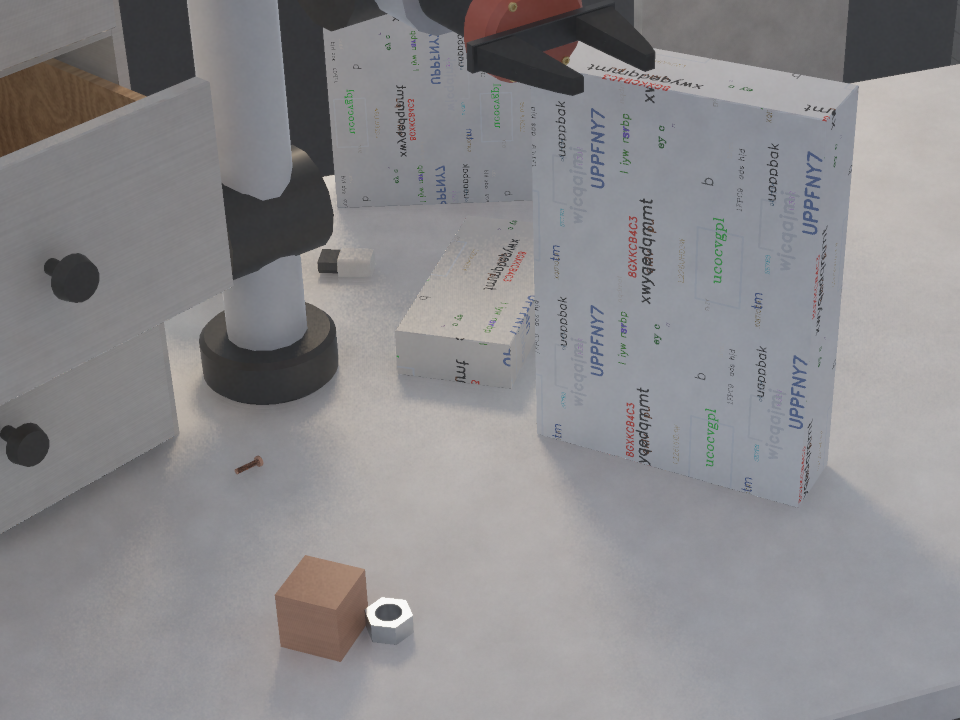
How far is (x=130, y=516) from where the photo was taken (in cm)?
122.5

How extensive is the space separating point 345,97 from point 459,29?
21.32 inches

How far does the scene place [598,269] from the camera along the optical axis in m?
1.195

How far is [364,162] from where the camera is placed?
1561 mm

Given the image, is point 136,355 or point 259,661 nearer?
point 259,661

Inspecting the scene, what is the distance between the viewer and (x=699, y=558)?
3.839ft

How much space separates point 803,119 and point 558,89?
0.209m

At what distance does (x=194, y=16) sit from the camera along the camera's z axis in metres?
1.205

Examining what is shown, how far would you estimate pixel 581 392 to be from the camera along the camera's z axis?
1.252 meters

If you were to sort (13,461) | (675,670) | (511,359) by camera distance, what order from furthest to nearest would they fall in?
1. (511,359)
2. (13,461)
3. (675,670)

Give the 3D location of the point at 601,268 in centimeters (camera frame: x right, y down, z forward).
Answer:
(7.7, -5.8, 119.4)

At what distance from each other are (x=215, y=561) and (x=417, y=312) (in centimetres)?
27.0

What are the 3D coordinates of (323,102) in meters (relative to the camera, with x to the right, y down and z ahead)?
(-0.319, -0.526, 3.828)

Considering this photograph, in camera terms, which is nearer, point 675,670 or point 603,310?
point 675,670

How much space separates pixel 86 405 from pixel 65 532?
83 millimetres

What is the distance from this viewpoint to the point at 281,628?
3.619 ft

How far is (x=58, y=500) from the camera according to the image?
1225 millimetres
